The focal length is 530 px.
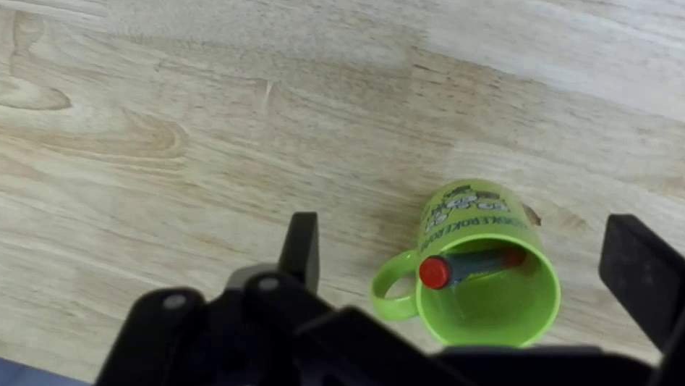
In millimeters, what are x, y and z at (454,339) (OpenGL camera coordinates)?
(71, -92, -336)

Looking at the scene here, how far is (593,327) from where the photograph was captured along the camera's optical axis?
42.3 cm

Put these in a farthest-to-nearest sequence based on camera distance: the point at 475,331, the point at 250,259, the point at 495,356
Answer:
the point at 250,259
the point at 475,331
the point at 495,356

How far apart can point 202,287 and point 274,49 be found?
8.33 inches

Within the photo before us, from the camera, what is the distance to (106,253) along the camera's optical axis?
46.0 cm

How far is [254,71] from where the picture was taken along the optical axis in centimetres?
38.6

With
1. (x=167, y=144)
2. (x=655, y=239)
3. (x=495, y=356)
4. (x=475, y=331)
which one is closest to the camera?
(x=495, y=356)

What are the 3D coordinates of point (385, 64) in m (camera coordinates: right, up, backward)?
(0.031, 0.091, -0.371)

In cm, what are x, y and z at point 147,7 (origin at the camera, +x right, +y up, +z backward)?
(-13.9, 13.3, -38.0)

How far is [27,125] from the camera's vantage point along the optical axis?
427 mm

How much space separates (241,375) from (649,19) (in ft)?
1.144

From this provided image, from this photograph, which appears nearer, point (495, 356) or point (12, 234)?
point (495, 356)

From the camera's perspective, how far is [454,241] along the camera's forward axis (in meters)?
0.309

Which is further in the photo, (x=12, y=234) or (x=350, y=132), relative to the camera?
(x=12, y=234)

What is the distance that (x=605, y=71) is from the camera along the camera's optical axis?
0.352 m

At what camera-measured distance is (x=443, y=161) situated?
0.391 m

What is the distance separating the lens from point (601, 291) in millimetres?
411

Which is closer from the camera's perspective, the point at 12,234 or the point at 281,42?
the point at 281,42

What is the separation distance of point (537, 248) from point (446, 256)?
0.178ft

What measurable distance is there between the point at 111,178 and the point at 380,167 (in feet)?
0.710

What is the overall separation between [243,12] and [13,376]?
104.9cm

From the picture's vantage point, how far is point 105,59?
15.69 inches

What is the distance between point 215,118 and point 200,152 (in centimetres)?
3.1
